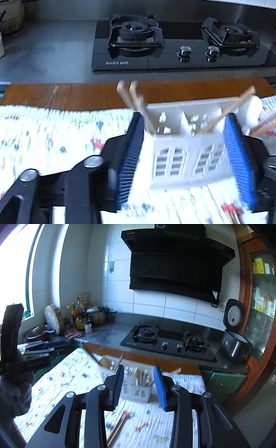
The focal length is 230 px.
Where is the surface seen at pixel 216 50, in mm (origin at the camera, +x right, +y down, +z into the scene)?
(277, -216, 746)

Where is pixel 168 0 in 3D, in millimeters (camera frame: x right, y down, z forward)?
(133, -523, 962)

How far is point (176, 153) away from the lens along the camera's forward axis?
0.30 meters

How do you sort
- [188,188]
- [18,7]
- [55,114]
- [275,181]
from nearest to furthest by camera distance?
[275,181] < [188,188] < [55,114] < [18,7]

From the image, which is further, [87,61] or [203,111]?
[87,61]

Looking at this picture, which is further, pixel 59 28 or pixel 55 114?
pixel 59 28

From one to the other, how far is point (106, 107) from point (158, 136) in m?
0.27

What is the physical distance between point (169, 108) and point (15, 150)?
32.2 cm

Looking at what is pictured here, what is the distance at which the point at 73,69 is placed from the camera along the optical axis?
659 mm

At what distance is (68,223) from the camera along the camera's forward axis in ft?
0.20

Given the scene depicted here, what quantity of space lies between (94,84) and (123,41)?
26.3cm

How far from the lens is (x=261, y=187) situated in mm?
72

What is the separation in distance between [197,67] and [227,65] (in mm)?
119

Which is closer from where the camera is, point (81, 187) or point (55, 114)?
point (81, 187)

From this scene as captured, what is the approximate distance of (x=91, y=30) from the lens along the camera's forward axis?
88.1 centimetres

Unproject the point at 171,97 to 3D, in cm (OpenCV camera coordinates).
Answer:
(8.4, -3.6, 56.7)

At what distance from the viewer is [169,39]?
2.828ft

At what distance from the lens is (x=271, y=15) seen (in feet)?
3.45

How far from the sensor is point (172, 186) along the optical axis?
1.196 feet

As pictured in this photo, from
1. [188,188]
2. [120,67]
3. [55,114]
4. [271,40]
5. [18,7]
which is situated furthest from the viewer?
[271,40]

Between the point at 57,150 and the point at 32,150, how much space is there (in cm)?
5.4

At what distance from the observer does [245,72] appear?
0.71 metres

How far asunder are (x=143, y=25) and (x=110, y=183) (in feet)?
2.72
